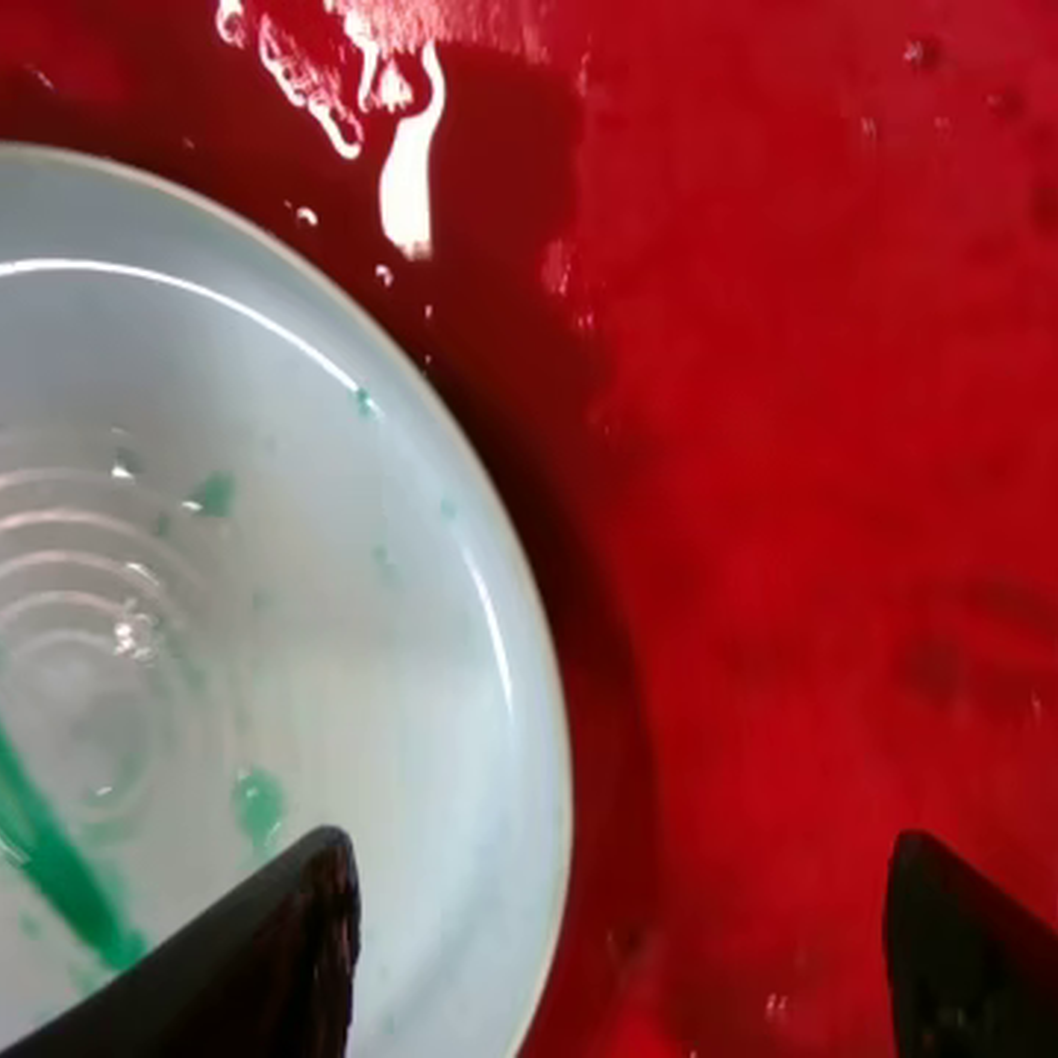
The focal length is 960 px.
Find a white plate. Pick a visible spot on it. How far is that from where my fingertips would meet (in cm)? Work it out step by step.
Where the fingertips would meet: at (618, 875), depth ≈ 9.5 cm
White plate: at (19, 348), depth ≈ 15.6 cm
Forward = object depth - fingertip depth = 15.6 - 9.5 = 6.1 cm
Right of the fingertips ≈ -9.9 cm
Down from the fingertips ≈ -6.4 cm
Straight-line distance = sqrt(forward^2 + right^2 + down^2) = sqrt(6.1^2 + (-9.9)^2 + (-6.4)^2) = 13.3 cm
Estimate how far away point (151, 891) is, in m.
0.163
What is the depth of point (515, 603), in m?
0.149
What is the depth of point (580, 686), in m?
0.152
